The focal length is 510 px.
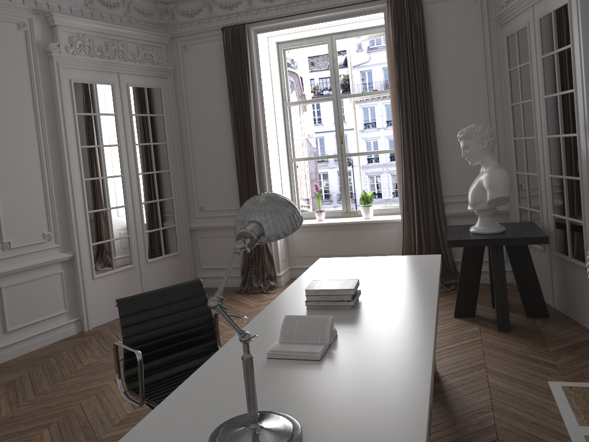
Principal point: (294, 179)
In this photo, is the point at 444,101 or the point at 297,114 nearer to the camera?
the point at 444,101

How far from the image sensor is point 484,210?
14.0 ft

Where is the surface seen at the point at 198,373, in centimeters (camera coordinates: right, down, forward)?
(-37, 75, 197)

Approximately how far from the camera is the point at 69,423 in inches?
127

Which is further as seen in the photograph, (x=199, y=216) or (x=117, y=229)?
(x=199, y=216)

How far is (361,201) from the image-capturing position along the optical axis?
6.18 metres

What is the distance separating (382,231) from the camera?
239 inches

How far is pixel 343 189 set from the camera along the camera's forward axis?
648 centimetres

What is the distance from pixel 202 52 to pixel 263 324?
446 centimetres

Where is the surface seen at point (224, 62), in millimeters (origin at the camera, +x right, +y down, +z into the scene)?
(-841, -1411, 6119)

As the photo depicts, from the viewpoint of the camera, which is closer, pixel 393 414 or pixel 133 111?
pixel 393 414

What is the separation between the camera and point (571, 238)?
4.06 metres

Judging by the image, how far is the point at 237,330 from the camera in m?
1.40

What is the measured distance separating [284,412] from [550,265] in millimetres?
3641

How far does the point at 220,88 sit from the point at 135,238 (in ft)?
6.64

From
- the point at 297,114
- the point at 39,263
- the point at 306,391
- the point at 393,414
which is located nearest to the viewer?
the point at 393,414

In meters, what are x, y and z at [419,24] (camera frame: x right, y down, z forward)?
(1.31, -1.63, 5.33)

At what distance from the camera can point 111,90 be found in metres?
5.49

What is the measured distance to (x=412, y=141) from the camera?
5458 mm

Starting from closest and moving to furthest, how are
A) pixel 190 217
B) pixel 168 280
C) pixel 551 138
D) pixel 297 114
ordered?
1. pixel 551 138
2. pixel 168 280
3. pixel 190 217
4. pixel 297 114

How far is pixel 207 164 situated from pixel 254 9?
193 cm

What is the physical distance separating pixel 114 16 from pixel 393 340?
16.1ft

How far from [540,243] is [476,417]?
1.62 m
